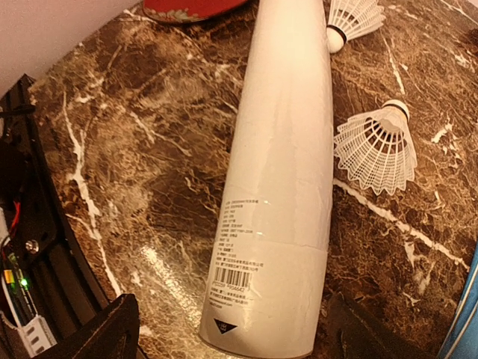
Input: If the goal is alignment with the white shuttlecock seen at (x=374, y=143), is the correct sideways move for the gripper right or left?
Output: right
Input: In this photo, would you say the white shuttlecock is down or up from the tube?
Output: up
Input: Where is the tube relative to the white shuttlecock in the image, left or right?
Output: left
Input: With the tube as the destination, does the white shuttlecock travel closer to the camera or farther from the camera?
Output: closer
